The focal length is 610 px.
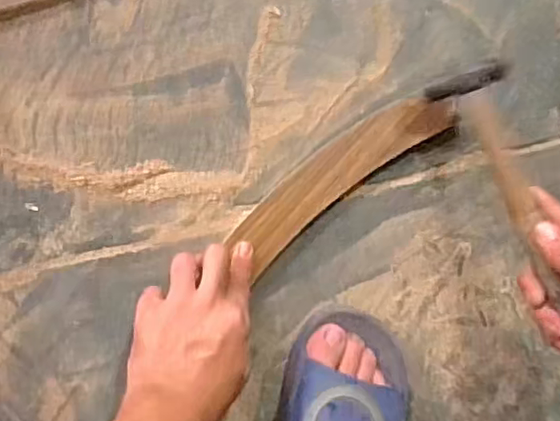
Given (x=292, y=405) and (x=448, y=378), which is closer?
(x=292, y=405)

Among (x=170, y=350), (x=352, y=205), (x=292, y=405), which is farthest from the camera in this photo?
(x=352, y=205)

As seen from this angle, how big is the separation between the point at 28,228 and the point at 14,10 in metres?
0.21

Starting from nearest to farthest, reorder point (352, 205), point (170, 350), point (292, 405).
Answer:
point (170, 350) < point (292, 405) < point (352, 205)

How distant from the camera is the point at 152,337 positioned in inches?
18.67

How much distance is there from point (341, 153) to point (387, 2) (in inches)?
6.29

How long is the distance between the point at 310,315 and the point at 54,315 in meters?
0.24

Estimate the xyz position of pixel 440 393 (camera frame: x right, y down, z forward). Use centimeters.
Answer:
(15.2, 17.5, 61.0)

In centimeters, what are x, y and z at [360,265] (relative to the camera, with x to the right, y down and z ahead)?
(7.5, 5.2, 59.8)

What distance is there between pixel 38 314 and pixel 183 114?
231mm

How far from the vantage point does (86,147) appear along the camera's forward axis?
0.56 m

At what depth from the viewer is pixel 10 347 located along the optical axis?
1.776 ft

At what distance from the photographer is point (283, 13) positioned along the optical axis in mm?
588

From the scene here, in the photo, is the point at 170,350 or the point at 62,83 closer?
the point at 170,350

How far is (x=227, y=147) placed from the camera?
0.58 m

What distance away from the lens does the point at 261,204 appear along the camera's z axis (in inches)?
22.62

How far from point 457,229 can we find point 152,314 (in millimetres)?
312

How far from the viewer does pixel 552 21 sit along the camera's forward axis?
0.64 meters

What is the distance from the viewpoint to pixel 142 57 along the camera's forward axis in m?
0.56

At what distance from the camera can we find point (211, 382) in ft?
1.50

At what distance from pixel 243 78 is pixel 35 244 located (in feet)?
0.82

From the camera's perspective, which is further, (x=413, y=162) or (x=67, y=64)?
(x=413, y=162)

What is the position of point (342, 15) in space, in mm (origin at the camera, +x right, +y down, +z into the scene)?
(60, -192, 599)
